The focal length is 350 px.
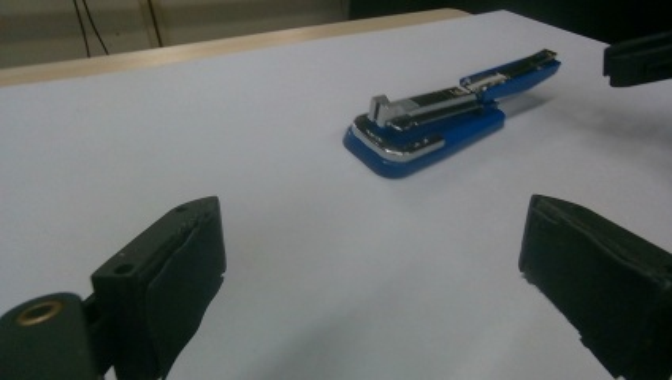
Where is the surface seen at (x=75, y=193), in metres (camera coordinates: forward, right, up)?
(0.190, -0.145, -0.002)

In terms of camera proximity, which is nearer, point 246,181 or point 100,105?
point 246,181

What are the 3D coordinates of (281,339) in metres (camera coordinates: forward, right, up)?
(0.140, -0.023, -0.061)

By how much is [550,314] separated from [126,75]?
1.142 feet

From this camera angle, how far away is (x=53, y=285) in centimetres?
14.9

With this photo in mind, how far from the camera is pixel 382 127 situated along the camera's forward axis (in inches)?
8.74

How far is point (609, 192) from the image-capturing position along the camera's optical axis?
0.230 metres

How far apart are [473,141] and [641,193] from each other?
11.4 cm

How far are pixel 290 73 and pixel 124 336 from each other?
296mm

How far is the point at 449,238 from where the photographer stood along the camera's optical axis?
188 mm

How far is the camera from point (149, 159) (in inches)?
8.56

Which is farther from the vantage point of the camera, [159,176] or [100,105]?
[100,105]

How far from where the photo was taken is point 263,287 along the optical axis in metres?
0.157

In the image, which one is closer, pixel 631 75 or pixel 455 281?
pixel 455 281

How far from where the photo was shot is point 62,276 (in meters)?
0.153

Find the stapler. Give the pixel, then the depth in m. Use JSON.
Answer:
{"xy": [442, 119], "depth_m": 0.246}

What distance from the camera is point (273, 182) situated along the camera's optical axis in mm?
210

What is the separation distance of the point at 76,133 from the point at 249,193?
13.3 centimetres
